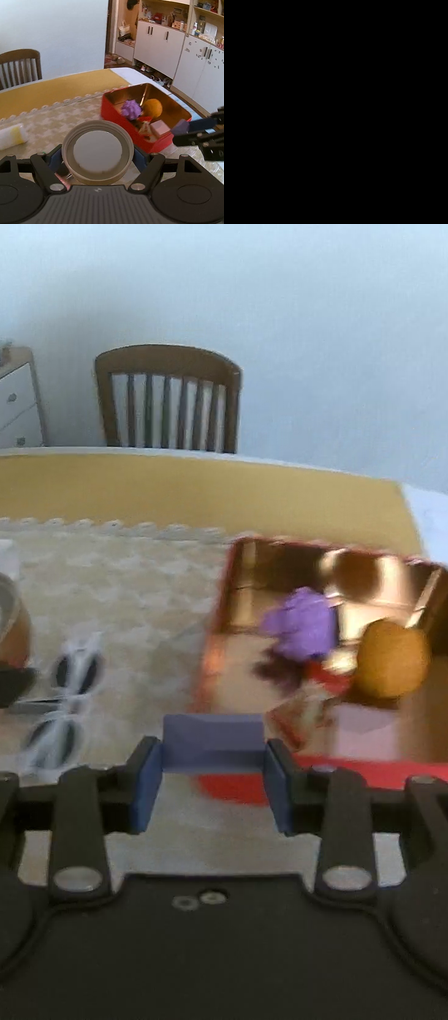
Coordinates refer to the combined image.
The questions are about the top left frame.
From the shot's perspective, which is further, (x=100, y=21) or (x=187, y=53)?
(x=187, y=53)

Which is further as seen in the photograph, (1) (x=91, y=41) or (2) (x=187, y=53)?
(2) (x=187, y=53)

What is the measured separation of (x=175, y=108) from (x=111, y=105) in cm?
19.5

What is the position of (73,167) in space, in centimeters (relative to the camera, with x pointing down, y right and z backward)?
(5.0, -3.4, -11.3)

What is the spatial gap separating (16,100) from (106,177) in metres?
0.42

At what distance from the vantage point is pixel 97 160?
0.396 feet

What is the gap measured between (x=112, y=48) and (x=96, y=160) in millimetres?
3242

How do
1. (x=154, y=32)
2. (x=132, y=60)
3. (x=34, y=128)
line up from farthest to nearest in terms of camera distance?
(x=132, y=60) → (x=154, y=32) → (x=34, y=128)

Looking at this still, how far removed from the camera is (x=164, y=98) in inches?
15.75

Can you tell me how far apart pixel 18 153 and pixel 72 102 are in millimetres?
218

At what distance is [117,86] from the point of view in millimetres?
509

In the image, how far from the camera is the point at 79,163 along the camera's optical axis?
0.383ft

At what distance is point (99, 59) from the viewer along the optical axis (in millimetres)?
1373

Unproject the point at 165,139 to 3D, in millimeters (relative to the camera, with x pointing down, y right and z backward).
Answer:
(56, 111, -266)

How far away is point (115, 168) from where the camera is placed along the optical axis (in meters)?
0.12

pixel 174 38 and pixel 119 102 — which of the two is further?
pixel 174 38

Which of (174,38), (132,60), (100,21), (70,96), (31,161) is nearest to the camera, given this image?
(31,161)

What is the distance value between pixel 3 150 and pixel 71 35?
111.8cm

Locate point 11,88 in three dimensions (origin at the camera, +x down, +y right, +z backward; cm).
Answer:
(-9.7, -39.3, -43.3)

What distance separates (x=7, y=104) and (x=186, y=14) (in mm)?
2627

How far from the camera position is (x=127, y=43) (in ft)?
8.76

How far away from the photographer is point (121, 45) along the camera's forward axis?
110.33 inches

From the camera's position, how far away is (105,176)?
0.366 ft
